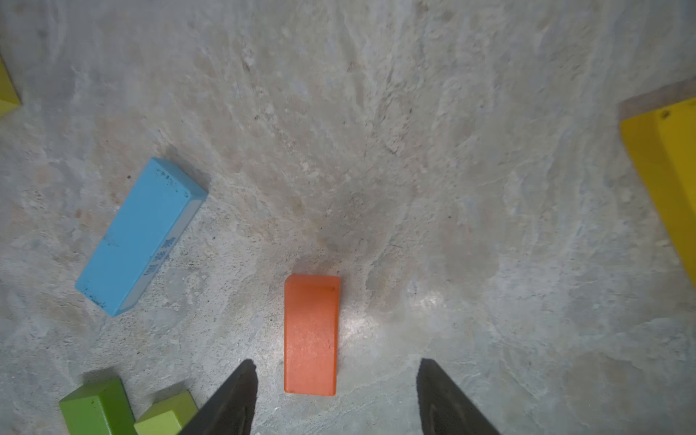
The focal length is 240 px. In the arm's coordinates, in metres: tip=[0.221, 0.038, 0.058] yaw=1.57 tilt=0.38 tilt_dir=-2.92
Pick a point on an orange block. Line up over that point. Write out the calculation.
Orange block: at (313, 292)
Spot straight below the gripper: (346, 312)
Offset right in the picture: about -0.017 m
Offset up in the picture: about 0.017 m
Picture right, in the arm's axes = (cos(yaw), sin(yaw)) = (cos(1.57), sin(1.57)) = (0.001, 1.000)
Picture up, in the arm's axes = (-sin(yaw), cos(yaw)) = (-1.000, 0.001)
Move = offset right * picture right + offset up * picture up = -0.017 * (0.001, 1.000) + 0.017 * (-1.000, 0.001) = (-0.017, -0.017) m
New position = tip + move = (0.221, 0.038) + (-0.017, -0.017) = (0.204, 0.021) m
Length of the move = sqrt((-0.017)^2 + (-0.017)^2) = 0.024 m
Lined up before the move (within 0.02 m)? 0.024 >= 0.02, so no
